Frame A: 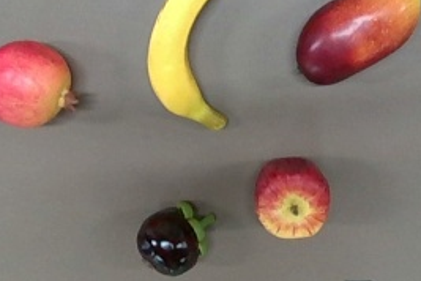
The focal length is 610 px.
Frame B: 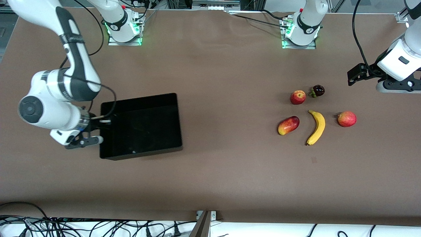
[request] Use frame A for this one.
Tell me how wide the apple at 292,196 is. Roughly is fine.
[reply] 0.07 m
